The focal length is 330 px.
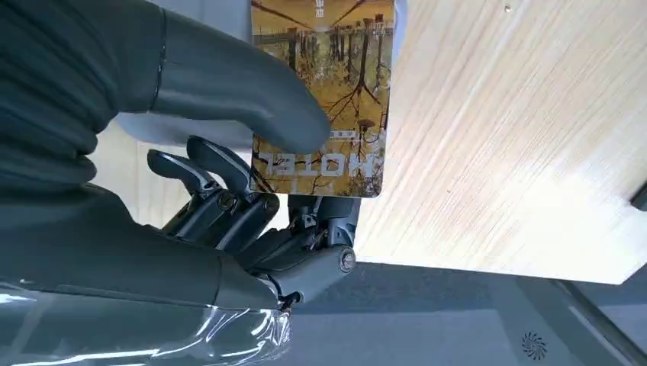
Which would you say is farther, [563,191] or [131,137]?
[563,191]

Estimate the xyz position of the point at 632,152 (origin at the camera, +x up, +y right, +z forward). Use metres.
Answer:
(0.028, 0.267, 0.283)

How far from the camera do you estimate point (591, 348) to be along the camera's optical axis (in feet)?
3.440

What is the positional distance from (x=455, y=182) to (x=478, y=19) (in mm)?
114

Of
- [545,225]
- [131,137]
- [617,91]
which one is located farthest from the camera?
[545,225]

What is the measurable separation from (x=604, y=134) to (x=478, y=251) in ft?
0.456

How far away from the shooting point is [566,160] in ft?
0.880

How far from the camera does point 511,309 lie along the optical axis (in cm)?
123.3

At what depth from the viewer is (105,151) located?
0.179 metres

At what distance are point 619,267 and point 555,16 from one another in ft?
1.215

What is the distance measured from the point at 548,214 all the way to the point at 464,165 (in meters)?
0.136

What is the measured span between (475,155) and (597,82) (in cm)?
9.5

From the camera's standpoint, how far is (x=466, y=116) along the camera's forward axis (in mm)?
213

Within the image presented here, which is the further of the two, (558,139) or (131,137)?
(558,139)

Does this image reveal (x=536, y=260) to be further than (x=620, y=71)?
Yes

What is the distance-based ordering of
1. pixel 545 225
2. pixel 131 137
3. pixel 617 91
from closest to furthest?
pixel 131 137 < pixel 617 91 < pixel 545 225

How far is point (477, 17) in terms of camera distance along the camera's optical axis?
0.573 ft

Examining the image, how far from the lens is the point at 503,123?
225mm

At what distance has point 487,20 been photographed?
0.581 ft

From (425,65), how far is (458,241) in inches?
6.81

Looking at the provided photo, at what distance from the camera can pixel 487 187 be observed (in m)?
0.261

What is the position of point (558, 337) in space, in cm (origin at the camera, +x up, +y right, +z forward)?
(-49.5, 76.2, 106.3)

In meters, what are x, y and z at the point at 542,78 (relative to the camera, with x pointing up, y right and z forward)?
(0.069, 0.141, 0.210)
